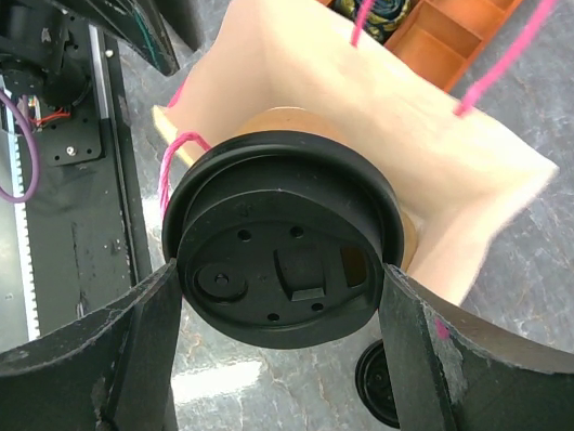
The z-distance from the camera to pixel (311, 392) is 47 centimeters.
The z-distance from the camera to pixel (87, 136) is 51 centimeters.
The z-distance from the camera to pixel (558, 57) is 52 centimeters.
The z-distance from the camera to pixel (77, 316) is 49 centimeters.
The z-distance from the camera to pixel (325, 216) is 13 centimeters.
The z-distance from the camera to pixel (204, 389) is 48 centimeters.
